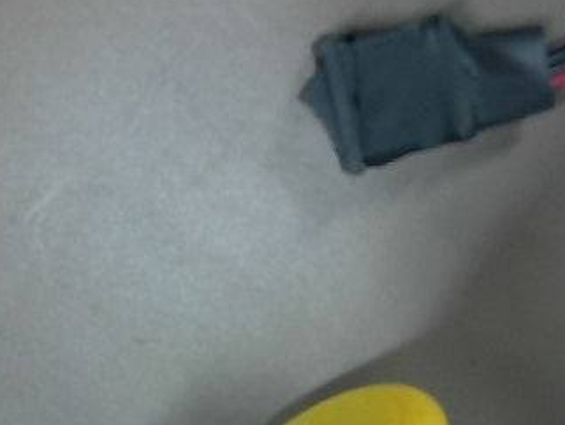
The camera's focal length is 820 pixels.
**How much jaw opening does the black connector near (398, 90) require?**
0.02 m

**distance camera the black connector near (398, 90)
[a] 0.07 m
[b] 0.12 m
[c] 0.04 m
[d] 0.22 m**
[b] 0.12 m

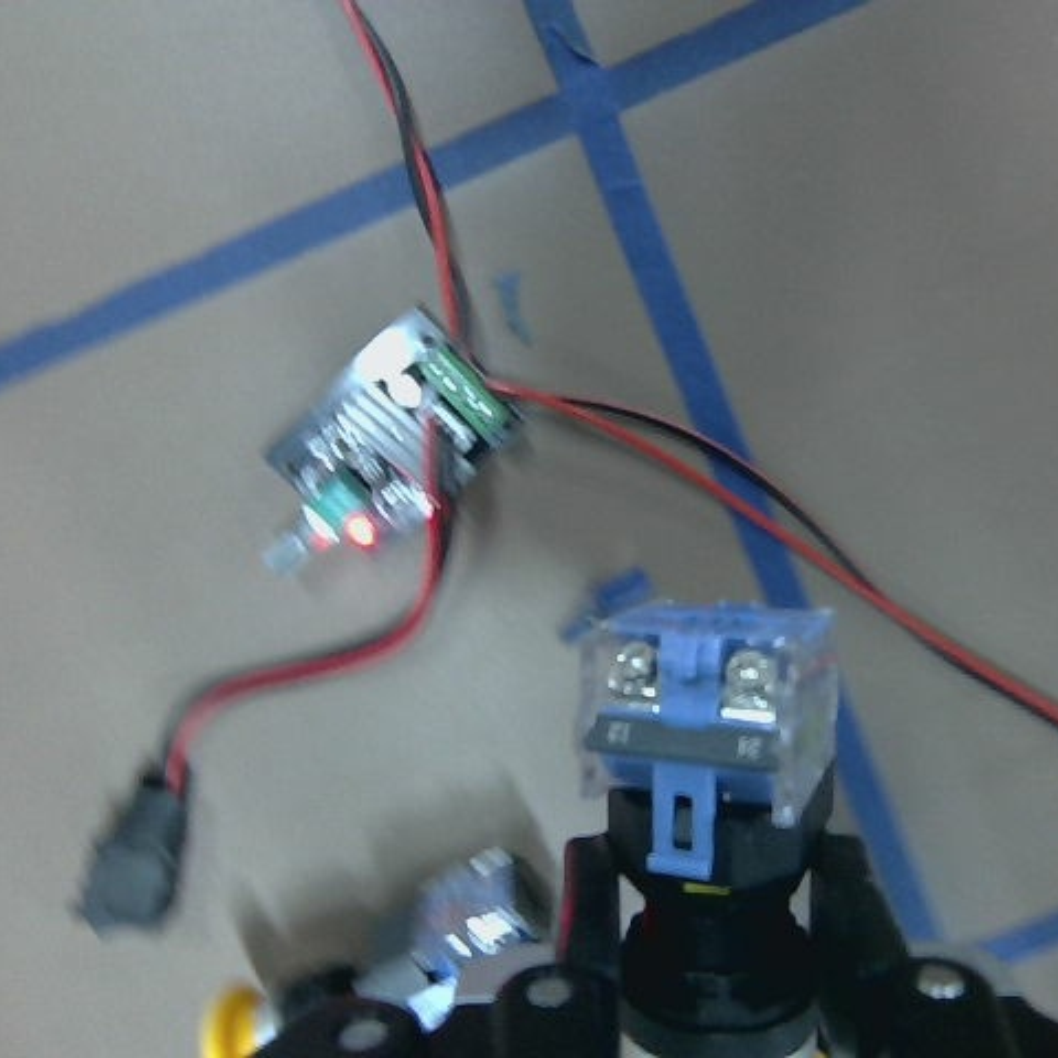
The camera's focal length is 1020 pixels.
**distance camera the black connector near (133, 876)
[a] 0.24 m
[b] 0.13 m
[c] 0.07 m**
[a] 0.24 m

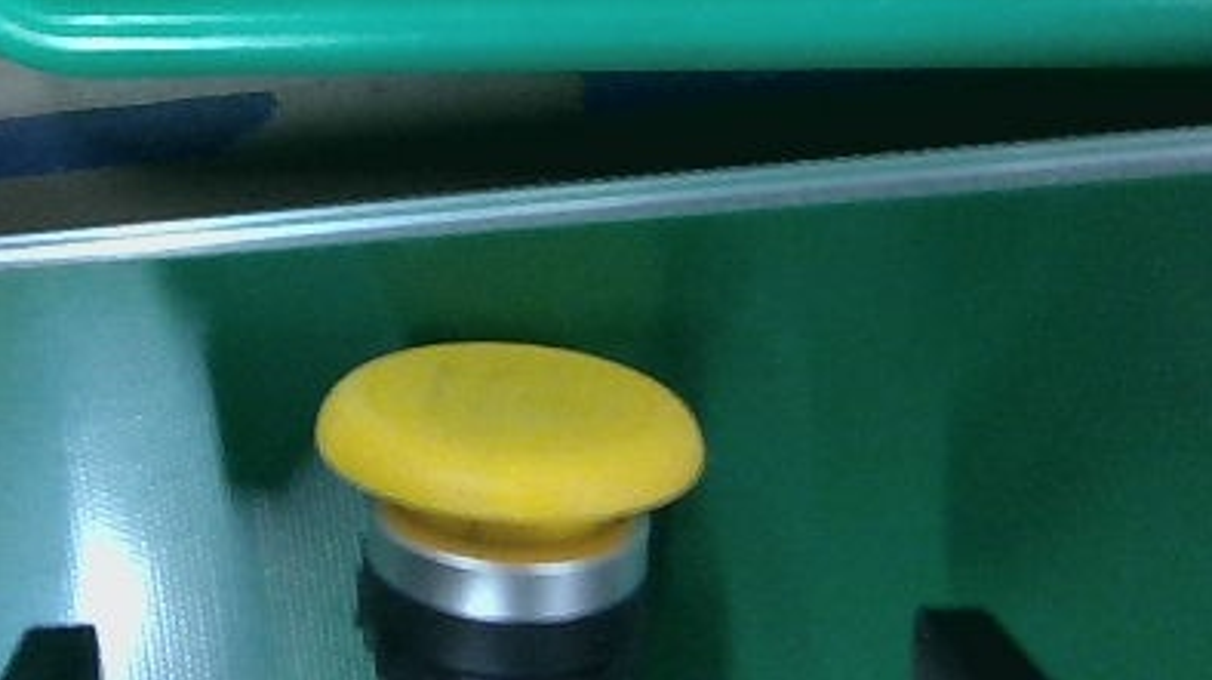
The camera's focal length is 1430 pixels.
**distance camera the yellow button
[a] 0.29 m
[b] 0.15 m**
[b] 0.15 m

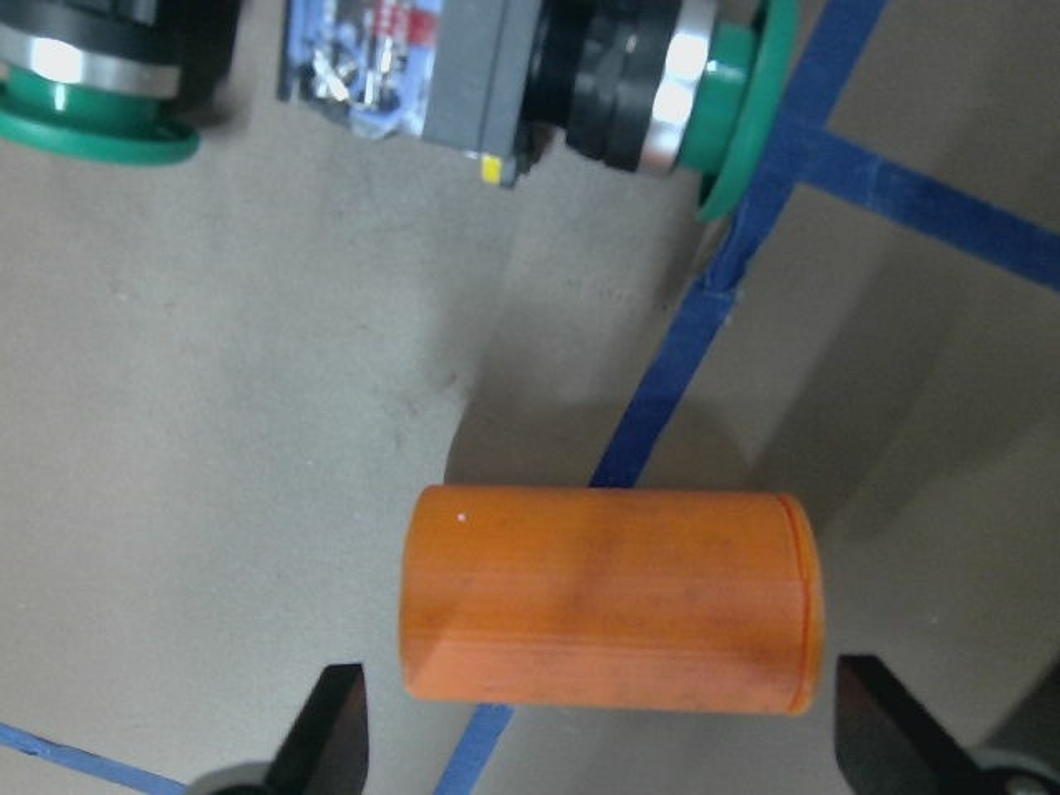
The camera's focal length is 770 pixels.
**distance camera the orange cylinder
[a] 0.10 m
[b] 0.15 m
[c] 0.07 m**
[b] 0.15 m

